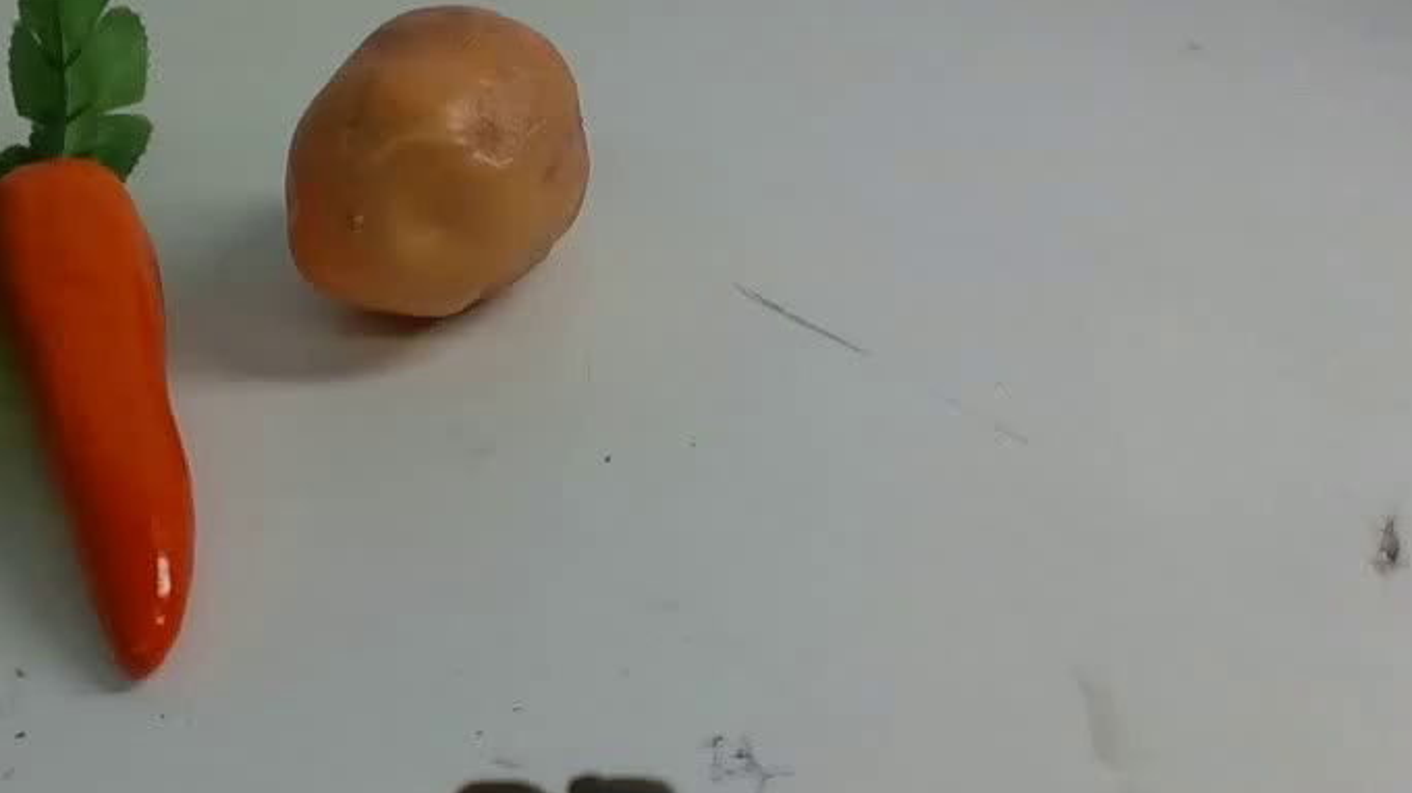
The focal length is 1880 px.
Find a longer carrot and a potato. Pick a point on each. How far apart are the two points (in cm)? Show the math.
Longer carrot: at (96, 358), depth ≈ 38.2 cm
Potato: at (437, 162), depth ≈ 41.0 cm
Gap across the image ≈ 8.1 cm
Depth gap = 41.0 - 38.2 = 2.8 cm
Total distance = sqrt(gap across the image^2 + depth gap^2) = sqrt(8.1^2 + 2.8^2) = 8.6 cm
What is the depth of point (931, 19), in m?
0.607
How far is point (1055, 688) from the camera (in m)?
0.349
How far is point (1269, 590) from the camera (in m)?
0.375
